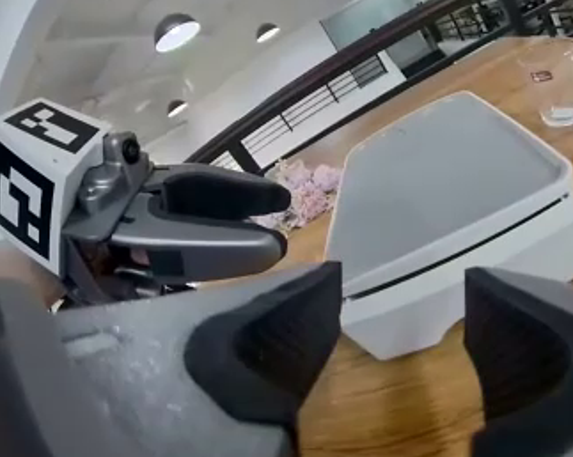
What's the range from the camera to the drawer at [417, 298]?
Approx. 0.166m.
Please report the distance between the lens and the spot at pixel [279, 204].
Approx. 0.218m.
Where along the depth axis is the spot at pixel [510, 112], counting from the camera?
Approx. 0.292m.
